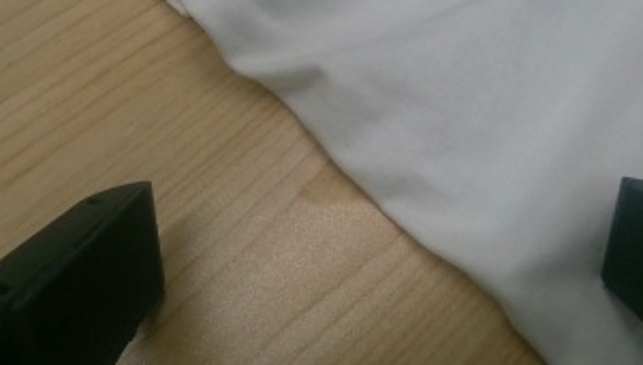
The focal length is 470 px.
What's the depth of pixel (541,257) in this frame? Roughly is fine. About 10 centimeters
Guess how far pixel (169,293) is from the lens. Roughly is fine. About 10 centimeters
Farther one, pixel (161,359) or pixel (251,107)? Pixel (251,107)
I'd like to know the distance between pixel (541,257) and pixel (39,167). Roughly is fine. About 12 centimeters
